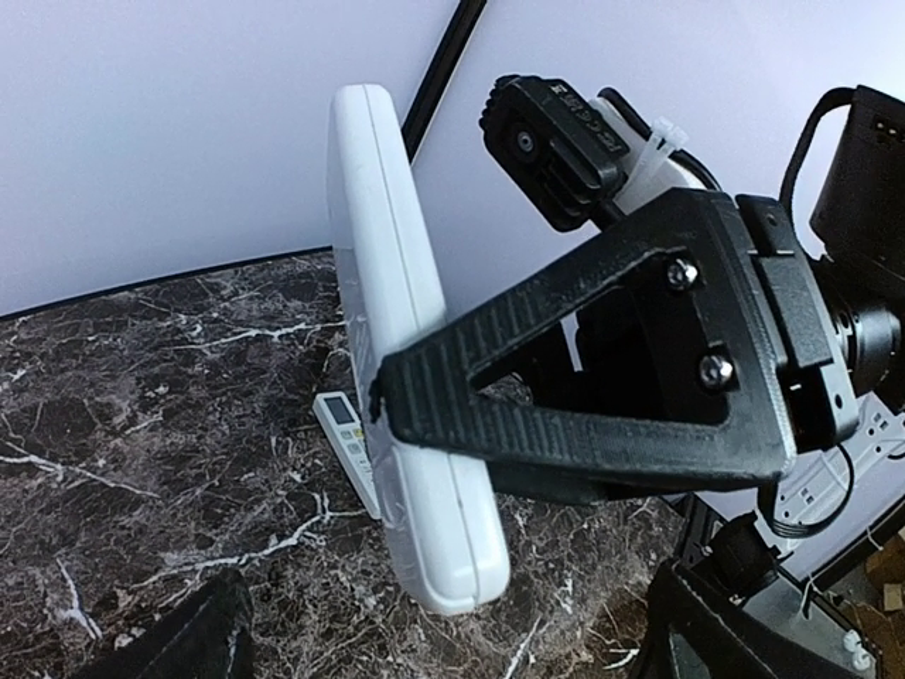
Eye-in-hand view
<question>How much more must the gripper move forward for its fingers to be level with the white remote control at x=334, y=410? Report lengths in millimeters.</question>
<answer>Around 359 millimeters to go.</answer>
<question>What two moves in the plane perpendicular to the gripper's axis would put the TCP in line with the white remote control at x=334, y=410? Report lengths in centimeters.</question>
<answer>Go 11.5 centimeters to the left and 18.0 centimeters down.</answer>
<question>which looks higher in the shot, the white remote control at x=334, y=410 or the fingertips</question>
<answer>In the shot, the white remote control at x=334, y=410 appears higher than the fingertips.</answer>
